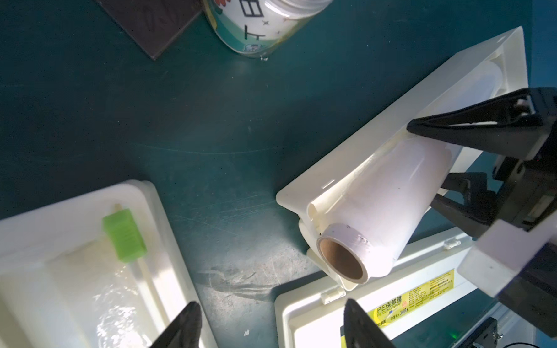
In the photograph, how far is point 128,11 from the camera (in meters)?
0.152

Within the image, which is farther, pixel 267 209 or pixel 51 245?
pixel 267 209

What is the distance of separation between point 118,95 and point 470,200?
0.294 metres

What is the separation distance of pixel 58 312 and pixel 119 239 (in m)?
0.050

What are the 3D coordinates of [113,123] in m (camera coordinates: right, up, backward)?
(-0.122, 0.035, -0.154)

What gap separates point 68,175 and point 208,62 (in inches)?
5.12

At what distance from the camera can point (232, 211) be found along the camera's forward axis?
7.71 inches

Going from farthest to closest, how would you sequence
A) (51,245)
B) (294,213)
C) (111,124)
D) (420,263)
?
(420,263), (294,213), (111,124), (51,245)

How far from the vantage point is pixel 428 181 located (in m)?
0.167

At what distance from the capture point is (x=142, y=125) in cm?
16.1

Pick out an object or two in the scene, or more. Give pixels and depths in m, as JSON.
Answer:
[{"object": "plastic wrap roll", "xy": [382, 208], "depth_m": 0.148}, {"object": "dispenser", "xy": [365, 137], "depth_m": 0.213}, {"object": "matt brown cardboard core", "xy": [341, 257], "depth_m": 0.150}, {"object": "ribbed green slider", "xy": [124, 235], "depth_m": 0.094}, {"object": "table mat", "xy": [136, 127], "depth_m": 0.160}]

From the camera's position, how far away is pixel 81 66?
0.144m

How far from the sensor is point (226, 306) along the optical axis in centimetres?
20.1

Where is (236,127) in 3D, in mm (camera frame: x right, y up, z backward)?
(-38, 38, -191)

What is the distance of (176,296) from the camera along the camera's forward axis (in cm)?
11.4

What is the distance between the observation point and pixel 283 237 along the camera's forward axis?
221 millimetres

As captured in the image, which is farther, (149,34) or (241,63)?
(241,63)

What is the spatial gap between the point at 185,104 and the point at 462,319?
557mm
